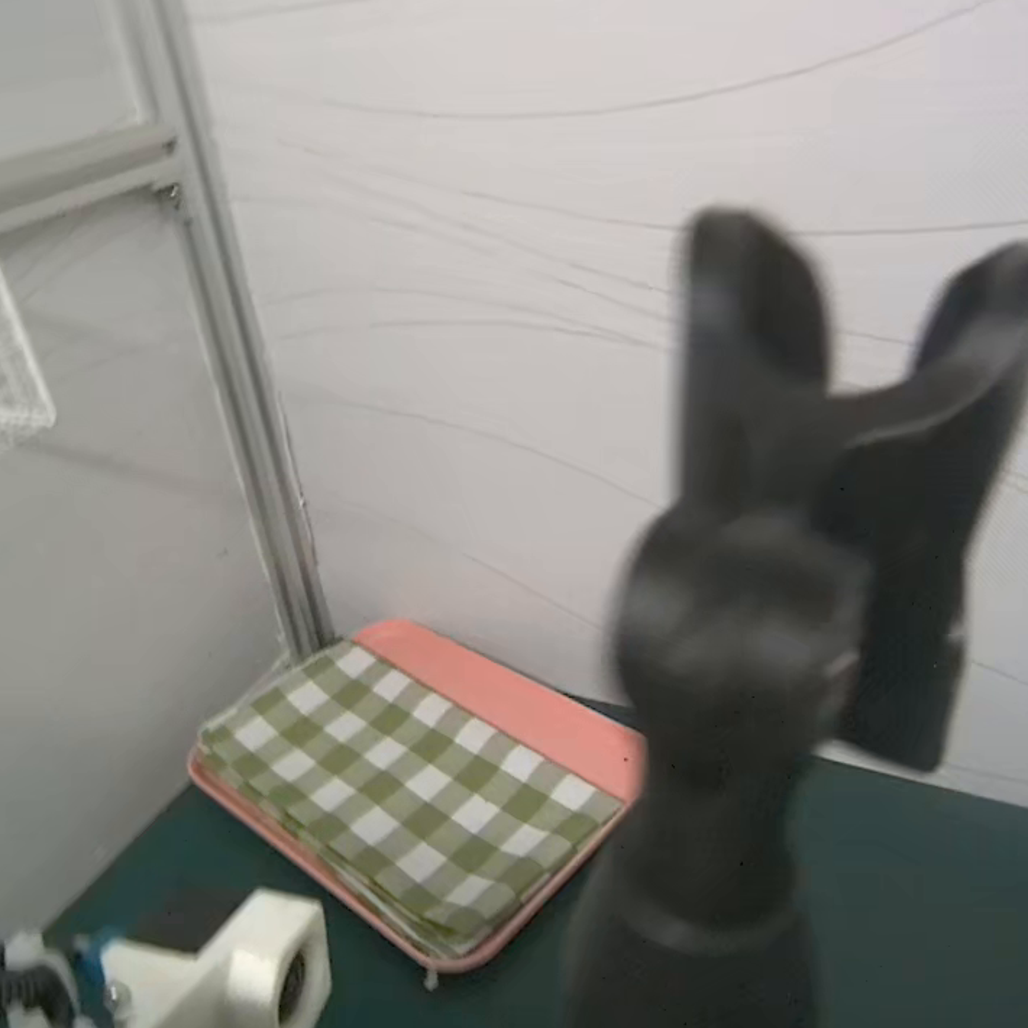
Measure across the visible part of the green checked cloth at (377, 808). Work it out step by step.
Real size ≈ 15.1 cm
Edges: (328, 865), (463, 711)
Size in pixels = √((463 - 328)² + (865 - 711)²) = 205 px
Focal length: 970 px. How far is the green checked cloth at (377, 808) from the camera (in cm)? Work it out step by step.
Distance = focal length · real size / size in pixels = 970 · 15.1 / 205 = 71.4 cm
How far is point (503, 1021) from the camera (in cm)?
55.0
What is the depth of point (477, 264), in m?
0.63
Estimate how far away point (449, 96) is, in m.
0.58
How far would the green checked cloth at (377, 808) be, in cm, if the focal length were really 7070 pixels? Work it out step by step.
Distance = focal length · real size / size in pixels = 7070 · 15.1 / 205 = 520.8 cm
